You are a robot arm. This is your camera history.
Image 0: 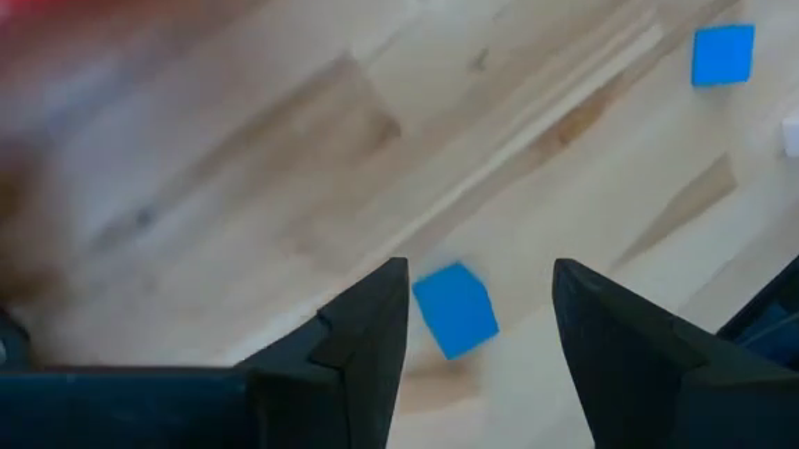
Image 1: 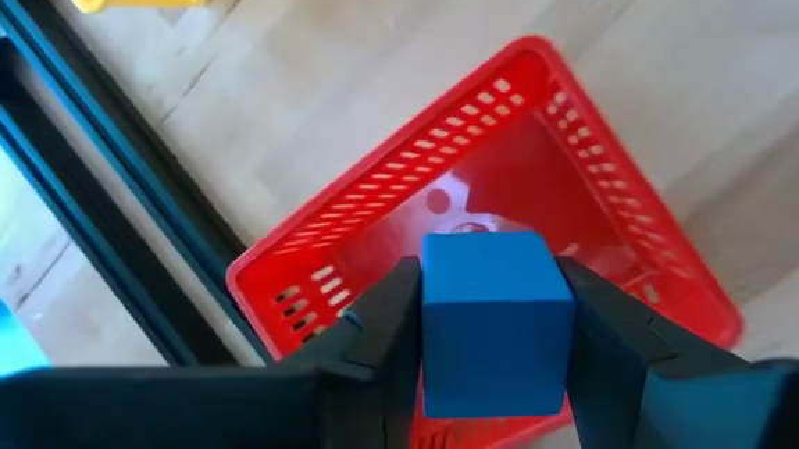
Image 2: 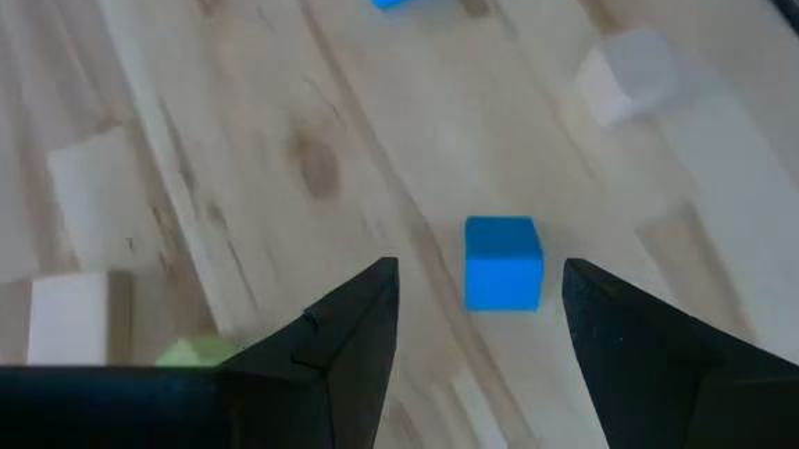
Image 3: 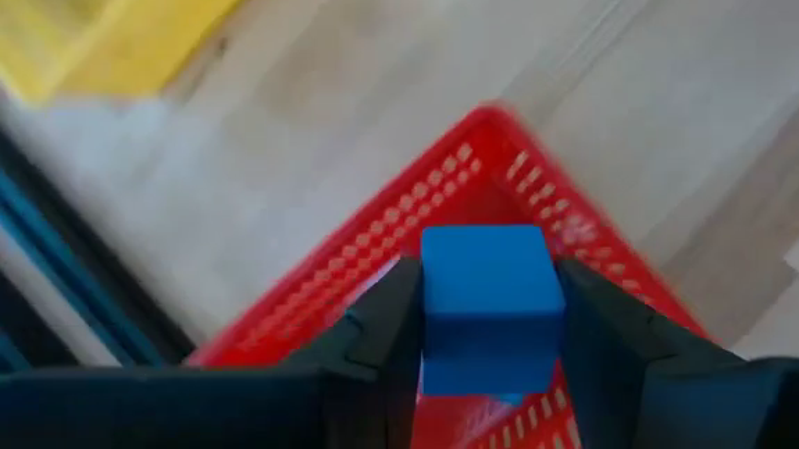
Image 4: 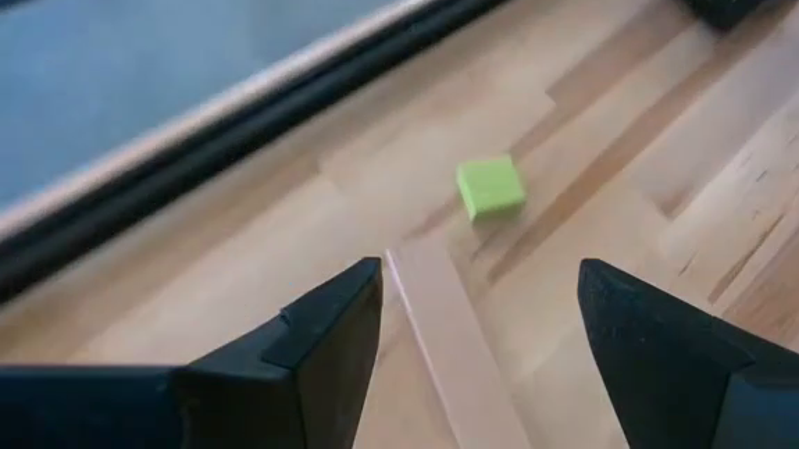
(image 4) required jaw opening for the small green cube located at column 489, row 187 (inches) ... 1.4
